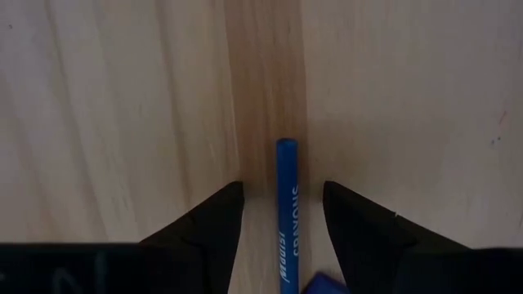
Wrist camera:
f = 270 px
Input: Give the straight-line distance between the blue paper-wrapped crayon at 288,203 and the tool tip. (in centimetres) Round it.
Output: around 1 centimeter
